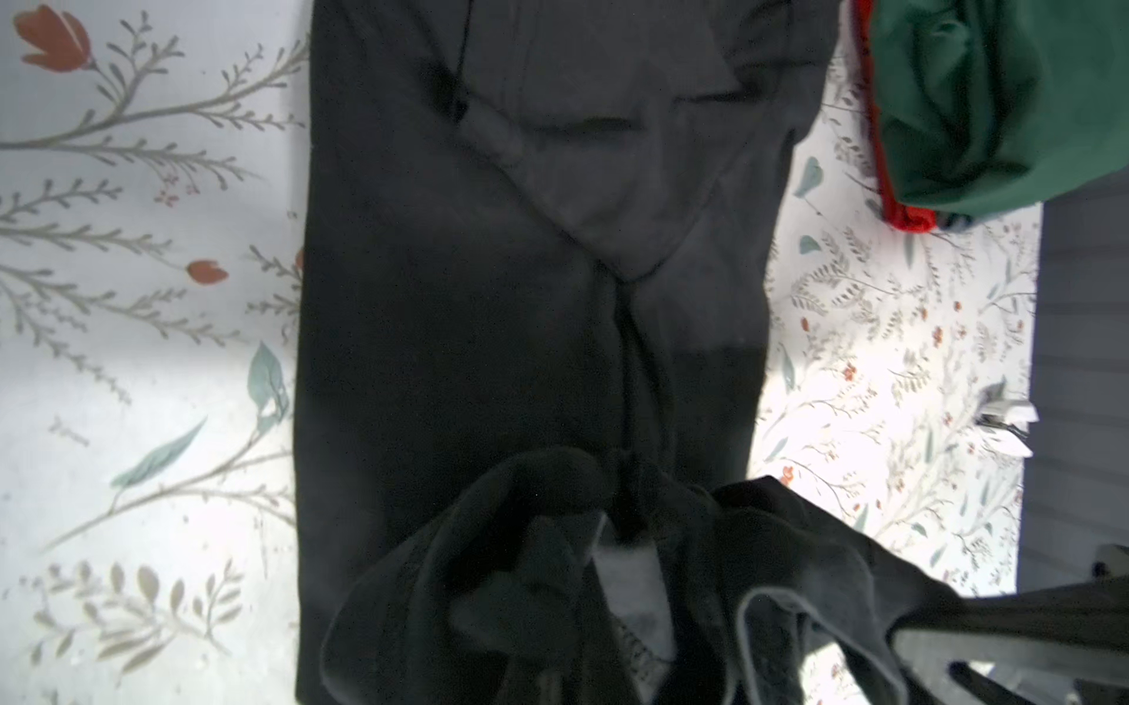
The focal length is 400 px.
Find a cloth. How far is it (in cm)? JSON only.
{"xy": [550, 160], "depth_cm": 14.7}
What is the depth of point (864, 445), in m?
0.306
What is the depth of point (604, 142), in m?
0.157
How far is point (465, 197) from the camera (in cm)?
14.7
